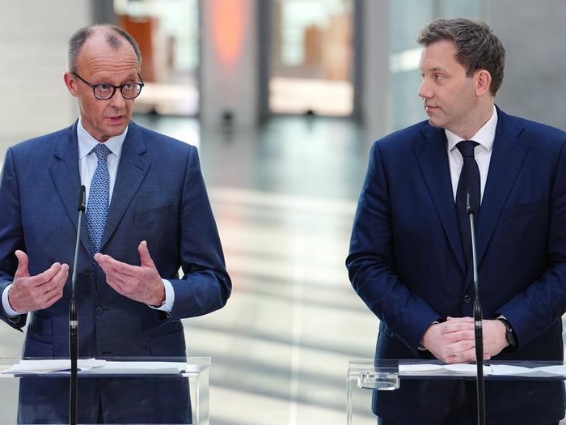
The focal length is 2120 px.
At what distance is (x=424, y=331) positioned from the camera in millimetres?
5903

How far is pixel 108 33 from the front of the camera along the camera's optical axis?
608 cm

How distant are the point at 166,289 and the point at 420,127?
1038 millimetres

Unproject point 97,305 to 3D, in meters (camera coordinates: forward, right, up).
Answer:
(6.06, -0.53, -0.27)

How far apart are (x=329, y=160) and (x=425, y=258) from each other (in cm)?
2758

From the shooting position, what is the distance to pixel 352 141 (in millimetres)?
41555

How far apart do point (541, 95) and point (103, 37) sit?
98.9 ft

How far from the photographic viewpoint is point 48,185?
6161 millimetres

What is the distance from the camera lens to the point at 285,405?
11.5m

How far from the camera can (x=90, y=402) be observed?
5411 millimetres

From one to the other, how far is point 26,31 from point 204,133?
256 inches

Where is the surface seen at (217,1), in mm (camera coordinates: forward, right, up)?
(48078, -1472, 4774)

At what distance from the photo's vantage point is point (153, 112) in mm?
52939

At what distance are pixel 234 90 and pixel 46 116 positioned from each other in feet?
32.4

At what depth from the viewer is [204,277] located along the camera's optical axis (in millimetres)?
6080

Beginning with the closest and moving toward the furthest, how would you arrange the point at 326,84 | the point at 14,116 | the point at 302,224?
1. the point at 302,224
2. the point at 14,116
3. the point at 326,84

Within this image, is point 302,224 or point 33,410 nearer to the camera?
point 33,410

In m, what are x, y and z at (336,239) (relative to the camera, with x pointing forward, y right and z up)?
(20.53, 0.52, -0.26)

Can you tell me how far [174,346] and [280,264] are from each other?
40.0 ft

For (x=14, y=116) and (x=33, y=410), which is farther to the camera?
(x=14, y=116)

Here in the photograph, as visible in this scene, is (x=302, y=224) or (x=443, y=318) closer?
(x=443, y=318)

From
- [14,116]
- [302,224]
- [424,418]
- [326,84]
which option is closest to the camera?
[424,418]

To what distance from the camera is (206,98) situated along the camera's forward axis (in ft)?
159
